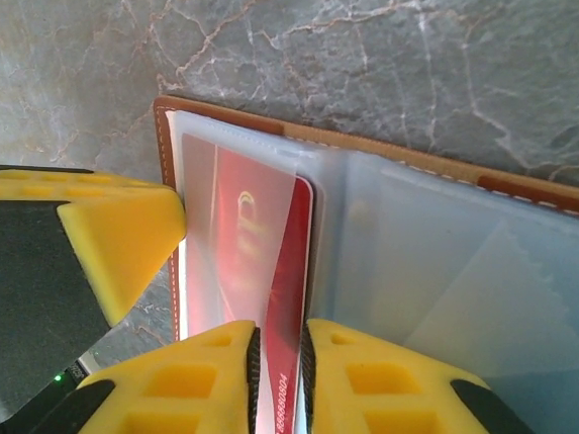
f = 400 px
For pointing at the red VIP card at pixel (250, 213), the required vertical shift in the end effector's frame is up.
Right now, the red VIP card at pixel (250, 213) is 0.031 metres from the gripper tips.
